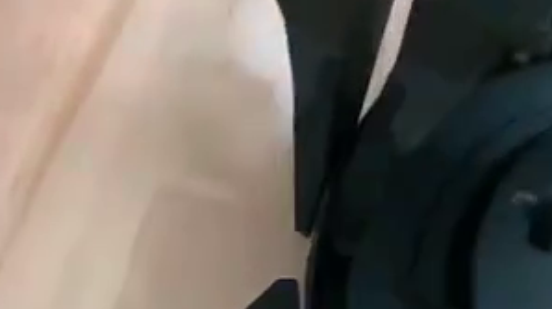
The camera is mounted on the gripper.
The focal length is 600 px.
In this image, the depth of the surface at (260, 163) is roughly 21.0 cm.
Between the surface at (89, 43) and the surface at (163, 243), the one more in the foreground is the surface at (163, 243).
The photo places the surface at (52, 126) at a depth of 21.6 cm.
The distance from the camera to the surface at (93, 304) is 18.3 cm.
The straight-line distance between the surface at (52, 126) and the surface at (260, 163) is 7.5 cm.
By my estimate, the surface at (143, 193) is 20.3 cm from the camera.
